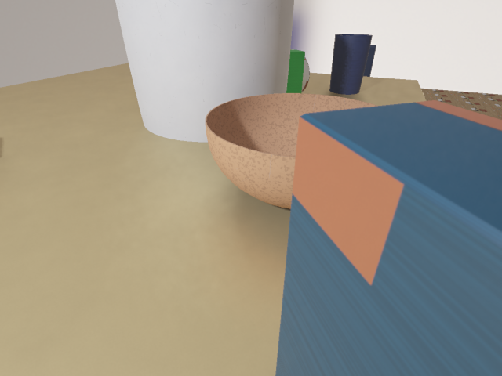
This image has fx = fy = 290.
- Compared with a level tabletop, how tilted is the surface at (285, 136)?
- About 49°
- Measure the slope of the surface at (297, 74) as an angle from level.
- About 90°
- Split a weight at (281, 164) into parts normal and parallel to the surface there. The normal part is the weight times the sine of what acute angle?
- About 1°
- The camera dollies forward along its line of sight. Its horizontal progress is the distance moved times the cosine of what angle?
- About 31°
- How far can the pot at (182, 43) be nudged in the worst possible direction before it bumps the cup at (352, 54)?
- About 0.165 m
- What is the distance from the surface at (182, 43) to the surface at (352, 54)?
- About 0.375 m
